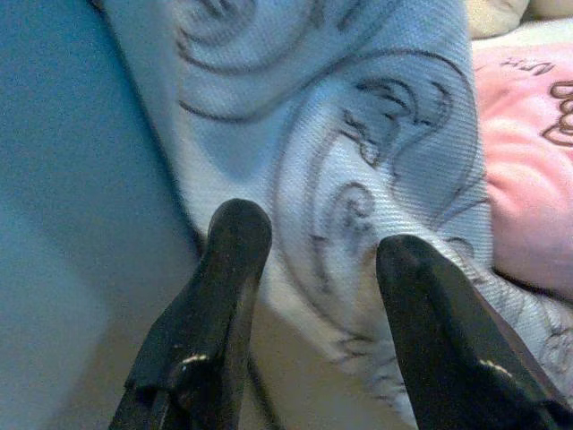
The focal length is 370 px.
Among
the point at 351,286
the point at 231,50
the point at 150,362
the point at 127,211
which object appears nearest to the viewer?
the point at 150,362

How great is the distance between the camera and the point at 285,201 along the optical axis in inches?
4.35

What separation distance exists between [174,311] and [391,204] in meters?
0.069

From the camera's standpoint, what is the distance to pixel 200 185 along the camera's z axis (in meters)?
0.118

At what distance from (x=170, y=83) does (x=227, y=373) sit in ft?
0.248

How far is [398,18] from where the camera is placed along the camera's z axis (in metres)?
0.101

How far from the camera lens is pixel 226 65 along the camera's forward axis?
3.65 inches

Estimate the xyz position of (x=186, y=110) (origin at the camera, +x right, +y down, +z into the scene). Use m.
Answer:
(-0.029, -0.029, 0.102)

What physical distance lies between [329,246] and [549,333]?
10.2 centimetres

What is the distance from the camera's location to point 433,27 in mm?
104

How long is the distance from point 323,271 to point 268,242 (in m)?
0.024

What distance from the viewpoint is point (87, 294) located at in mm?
120

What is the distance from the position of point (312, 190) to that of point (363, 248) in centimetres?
2.3

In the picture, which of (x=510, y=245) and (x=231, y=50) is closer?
(x=231, y=50)

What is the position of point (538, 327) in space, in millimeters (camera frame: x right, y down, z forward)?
(96, 43, 141)

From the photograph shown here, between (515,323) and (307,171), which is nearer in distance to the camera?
(307,171)

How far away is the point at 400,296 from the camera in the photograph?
8.9 cm

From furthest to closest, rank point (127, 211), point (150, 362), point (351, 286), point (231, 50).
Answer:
point (127, 211) → point (351, 286) → point (231, 50) → point (150, 362)

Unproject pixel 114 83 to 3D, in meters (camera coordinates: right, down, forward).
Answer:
(-0.065, -0.049, 0.136)

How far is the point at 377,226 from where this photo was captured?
0.353 feet

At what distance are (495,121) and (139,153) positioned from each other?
0.188m

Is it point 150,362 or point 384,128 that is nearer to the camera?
point 150,362

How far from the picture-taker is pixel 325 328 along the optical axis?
120mm
